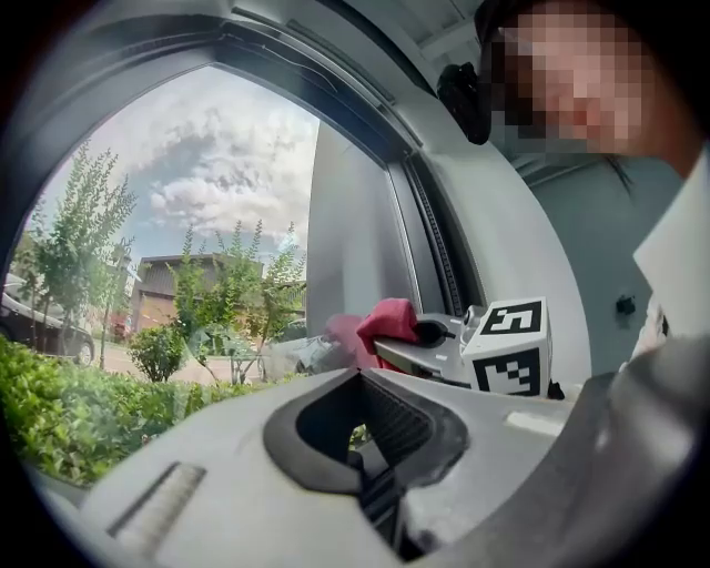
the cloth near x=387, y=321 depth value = 0.19 m
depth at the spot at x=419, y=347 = 0.17 m
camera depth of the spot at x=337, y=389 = 0.08 m
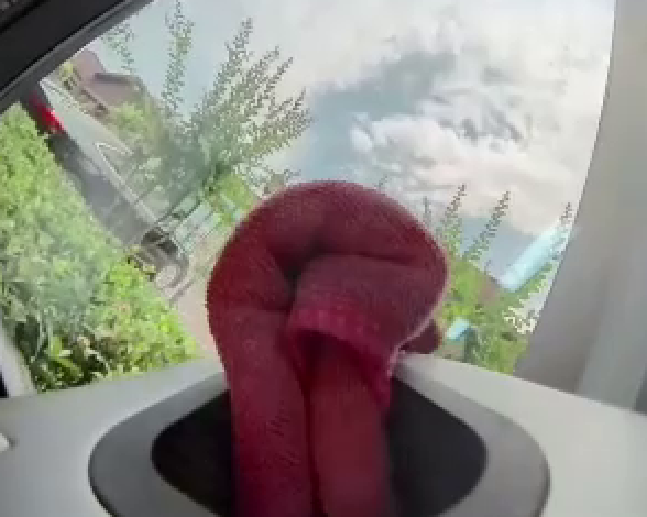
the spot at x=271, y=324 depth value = 0.08 m
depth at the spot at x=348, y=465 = 0.07 m
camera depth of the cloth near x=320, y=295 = 0.08 m
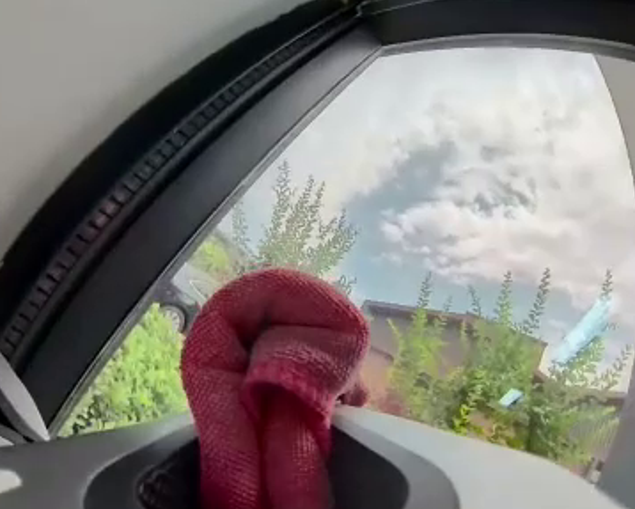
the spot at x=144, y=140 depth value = 0.22 m
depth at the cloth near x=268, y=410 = 0.07 m
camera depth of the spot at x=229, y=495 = 0.06 m
